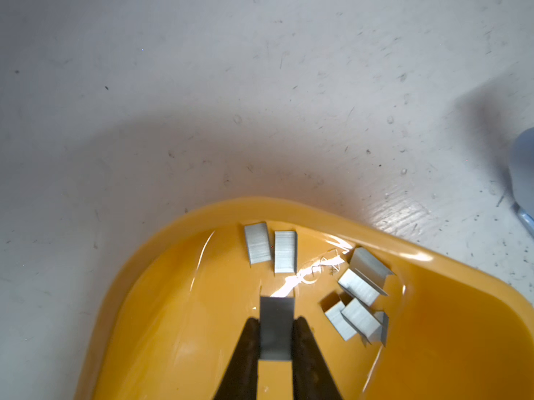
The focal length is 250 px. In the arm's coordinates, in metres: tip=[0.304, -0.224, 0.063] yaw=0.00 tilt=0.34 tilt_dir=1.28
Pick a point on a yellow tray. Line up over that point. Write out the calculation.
Yellow tray: at (465, 356)
Where the gripper would land: (272, 330)
Error right in the image: about 0.087 m
Error up in the image: about -0.021 m
Image right, in the arm's axes = (cos(yaw), sin(yaw)) = (cos(0.00), sin(0.00)) = (1.000, 0.000)
Image up, in the arm's axes = (-sin(yaw), cos(yaw)) = (0.000, 1.000)
Move = error right * image right + error up * image up = 0.087 * (1.000, 0.000) + (-0.021) * (0.000, 1.000) = (0.087, -0.021) m
New position = tip + move = (0.304, -0.224) + (0.087, -0.021) = (0.391, -0.245) m
Length of the move = sqrt(0.087^2 + (-0.021)^2) = 0.089 m
Lined up already (within 0.02 m)? 0.089 >= 0.02, so no
